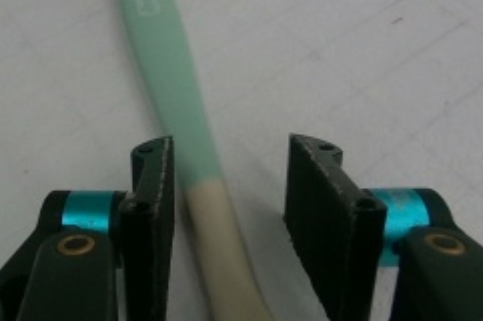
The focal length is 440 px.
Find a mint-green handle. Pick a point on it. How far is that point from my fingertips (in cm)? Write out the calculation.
Where the fingertips would meet: pixel (220, 181), depth ≈ 11.2 cm
Mint-green handle: pixel (149, 9), depth ≈ 14.7 cm
Ahead = object depth − fingertip depth = 14.7 − 11.2 = 3.5 cm
Right of the fingertips ≈ -2.1 cm
Down from the fingertips ≈ -5.6 cm
Straight-line distance = √(ahead² + right² + down²) = √(3.5² + (-2.1)² + (-5.6)²) = 6.9 cm
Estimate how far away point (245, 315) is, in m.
0.097
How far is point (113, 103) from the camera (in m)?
0.132
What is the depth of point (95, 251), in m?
0.066
